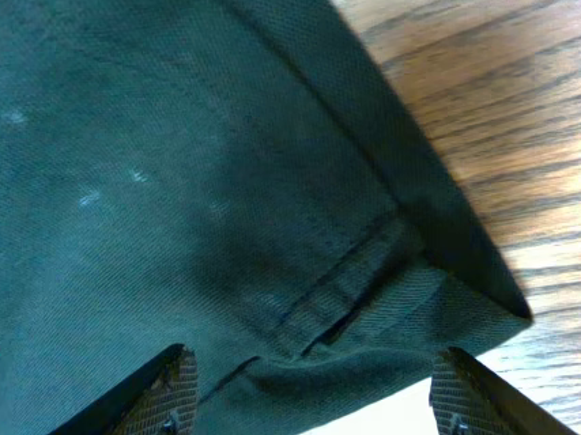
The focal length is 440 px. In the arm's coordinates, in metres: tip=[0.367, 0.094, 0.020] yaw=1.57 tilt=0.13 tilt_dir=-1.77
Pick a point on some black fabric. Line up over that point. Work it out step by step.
Black fabric: at (170, 184)
Spot straight below the gripper: (324, 309)
Gap right in the picture ≈ -0.039 m
Gap up in the picture ≈ 0.031 m
Picture right, in the arm's axes = (cos(yaw), sin(yaw)) = (cos(1.57), sin(1.57)) = (0.001, 1.000)
Picture up, in the arm's axes = (-sin(yaw), cos(yaw)) = (-1.000, 0.001)
Move = gap right × picture right + gap up × picture up = -0.039 × (0.001, 1.000) + 0.031 × (-1.000, 0.001) = (-0.031, -0.039) m
Target = tip + move = (0.367, 0.094) + (-0.031, -0.039) = (0.336, 0.055) m
Length of the move = √((-0.031)² + (-0.039)²) = 0.050 m
Lined up before moving (within 0.02 m)? 0.050 ≥ 0.02, so no
